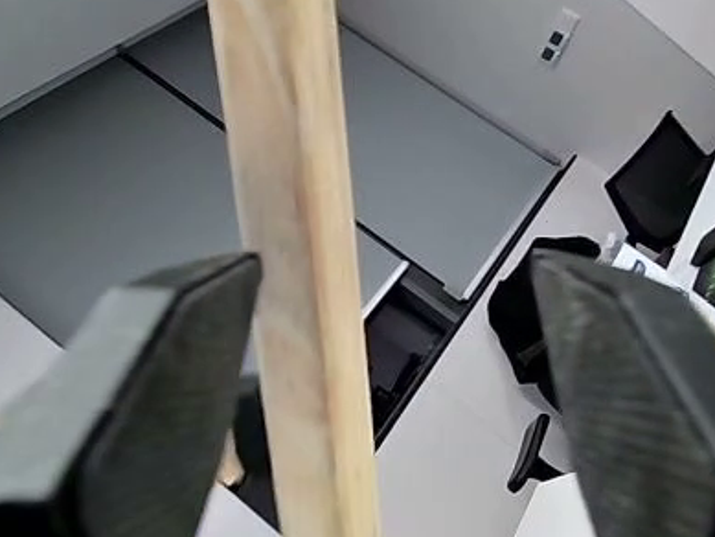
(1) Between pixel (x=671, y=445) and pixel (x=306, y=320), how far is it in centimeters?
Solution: 7.2cm.
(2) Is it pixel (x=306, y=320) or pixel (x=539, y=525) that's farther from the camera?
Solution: Pixel (x=539, y=525).
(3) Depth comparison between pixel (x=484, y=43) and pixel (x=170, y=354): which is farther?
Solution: Pixel (x=484, y=43).
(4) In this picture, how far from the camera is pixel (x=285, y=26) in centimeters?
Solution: 10.2cm.
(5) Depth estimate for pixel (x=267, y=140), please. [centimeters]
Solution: 10.8cm.
